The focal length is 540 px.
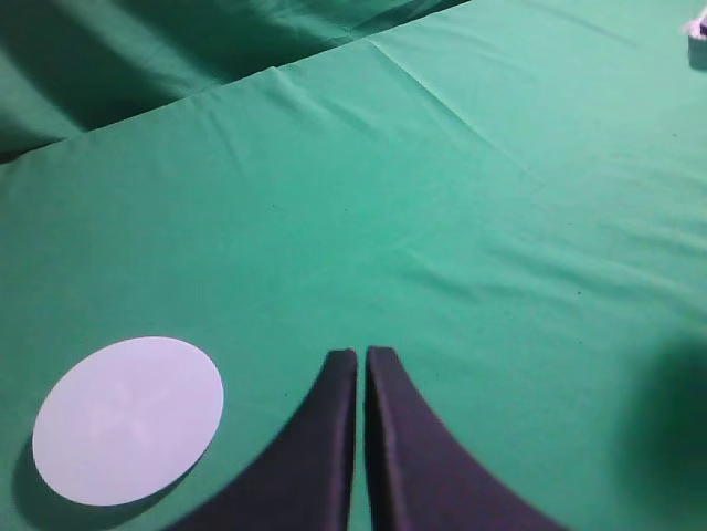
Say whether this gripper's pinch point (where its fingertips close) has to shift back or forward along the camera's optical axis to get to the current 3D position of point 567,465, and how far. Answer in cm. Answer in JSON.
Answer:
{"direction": "forward", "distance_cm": 18.6}

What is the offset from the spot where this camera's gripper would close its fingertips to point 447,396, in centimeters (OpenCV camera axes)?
(5.7, 6.3, 22.5)

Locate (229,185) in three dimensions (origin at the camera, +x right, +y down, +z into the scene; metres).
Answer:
(-0.123, -0.061, 0.539)

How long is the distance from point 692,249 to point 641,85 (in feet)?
0.751

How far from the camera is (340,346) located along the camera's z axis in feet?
1.261

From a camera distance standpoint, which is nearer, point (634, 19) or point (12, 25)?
point (12, 25)

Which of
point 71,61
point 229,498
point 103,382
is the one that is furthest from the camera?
point 71,61

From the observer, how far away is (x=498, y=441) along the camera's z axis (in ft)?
1.054

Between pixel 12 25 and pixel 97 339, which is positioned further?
pixel 12 25

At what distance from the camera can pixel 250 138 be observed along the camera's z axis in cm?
59.3

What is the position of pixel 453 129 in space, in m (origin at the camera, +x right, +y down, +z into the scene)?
(0.100, -0.118, 0.548)

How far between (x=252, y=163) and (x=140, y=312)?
0.648ft

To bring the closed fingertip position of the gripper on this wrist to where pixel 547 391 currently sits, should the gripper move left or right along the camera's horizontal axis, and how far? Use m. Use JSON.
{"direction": "right", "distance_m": 0.118}

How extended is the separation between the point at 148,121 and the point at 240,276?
0.308 meters

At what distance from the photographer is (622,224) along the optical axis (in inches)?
16.73

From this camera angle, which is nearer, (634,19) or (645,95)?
(645,95)

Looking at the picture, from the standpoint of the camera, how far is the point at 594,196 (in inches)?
17.76

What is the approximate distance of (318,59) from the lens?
0.701 meters

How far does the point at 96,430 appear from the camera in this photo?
1.162 feet

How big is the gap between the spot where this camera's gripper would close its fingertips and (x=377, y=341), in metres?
0.265

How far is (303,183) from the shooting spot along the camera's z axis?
0.524 m

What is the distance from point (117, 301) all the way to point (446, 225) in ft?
0.912

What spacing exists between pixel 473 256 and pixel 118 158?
40.8 cm

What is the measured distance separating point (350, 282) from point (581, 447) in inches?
7.63

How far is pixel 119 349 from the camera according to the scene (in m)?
0.397

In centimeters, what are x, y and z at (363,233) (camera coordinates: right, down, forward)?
(0.9, -1.1, 46.1)

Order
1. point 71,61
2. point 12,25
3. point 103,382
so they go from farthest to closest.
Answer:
point 71,61 > point 12,25 > point 103,382
